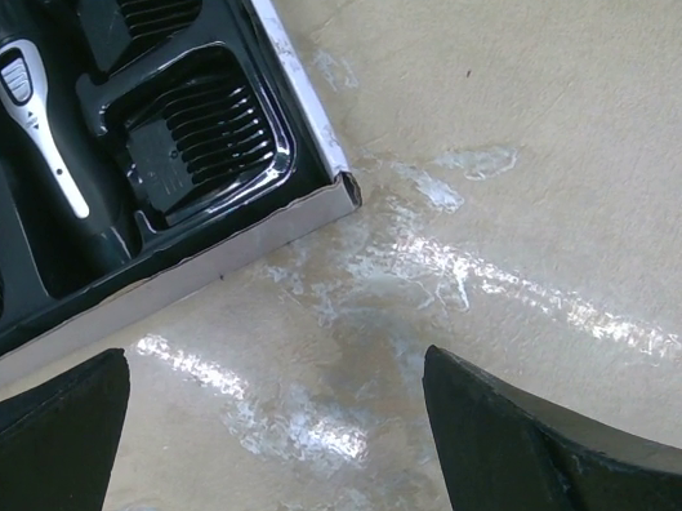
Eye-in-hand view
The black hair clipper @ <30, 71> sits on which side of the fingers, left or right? left
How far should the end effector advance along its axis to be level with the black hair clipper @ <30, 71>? 11.6 centimeters
